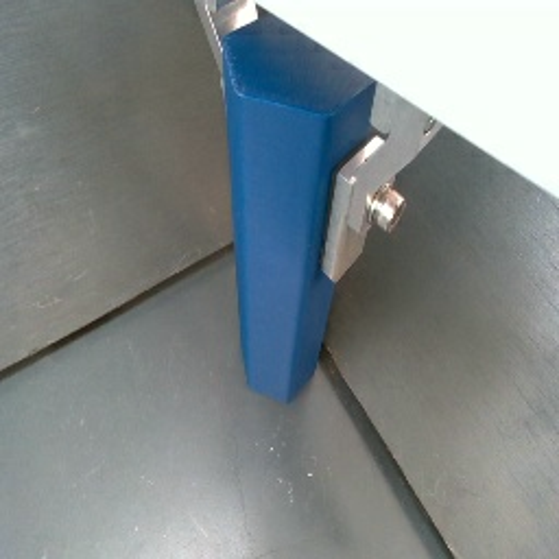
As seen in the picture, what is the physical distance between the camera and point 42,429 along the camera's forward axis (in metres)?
0.198

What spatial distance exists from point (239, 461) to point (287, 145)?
0.142m

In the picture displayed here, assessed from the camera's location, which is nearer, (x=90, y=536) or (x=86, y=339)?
(x=90, y=536)

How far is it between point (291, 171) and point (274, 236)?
2.5cm

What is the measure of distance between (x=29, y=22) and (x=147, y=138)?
7.5 centimetres

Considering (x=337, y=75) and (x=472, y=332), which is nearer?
(x=337, y=75)

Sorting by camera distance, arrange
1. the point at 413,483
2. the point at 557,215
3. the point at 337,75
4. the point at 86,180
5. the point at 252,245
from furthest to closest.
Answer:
the point at 86,180, the point at 413,483, the point at 557,215, the point at 252,245, the point at 337,75

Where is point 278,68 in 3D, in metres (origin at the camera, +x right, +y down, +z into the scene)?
(0.002, -0.050, 0.107)

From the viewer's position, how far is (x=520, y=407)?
15.9 centimetres

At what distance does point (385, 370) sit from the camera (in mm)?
195

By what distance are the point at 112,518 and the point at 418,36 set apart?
8.11 inches

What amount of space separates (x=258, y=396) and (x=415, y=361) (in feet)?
0.306

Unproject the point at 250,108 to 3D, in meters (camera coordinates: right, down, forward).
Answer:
(-0.007, -0.039, 0.102)

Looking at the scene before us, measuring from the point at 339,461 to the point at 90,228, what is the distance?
187 mm

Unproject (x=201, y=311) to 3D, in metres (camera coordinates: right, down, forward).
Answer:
(-0.049, 0.015, 0.239)

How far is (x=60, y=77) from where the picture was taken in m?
0.201

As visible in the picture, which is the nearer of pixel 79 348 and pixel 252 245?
pixel 252 245

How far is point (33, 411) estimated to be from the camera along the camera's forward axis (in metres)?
0.202

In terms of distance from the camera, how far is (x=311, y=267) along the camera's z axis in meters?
0.137

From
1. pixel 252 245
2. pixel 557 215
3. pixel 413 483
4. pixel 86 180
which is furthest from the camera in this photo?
pixel 86 180

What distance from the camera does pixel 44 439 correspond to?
19.5cm

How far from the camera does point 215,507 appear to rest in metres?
0.184

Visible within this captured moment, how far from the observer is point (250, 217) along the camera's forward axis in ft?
0.421
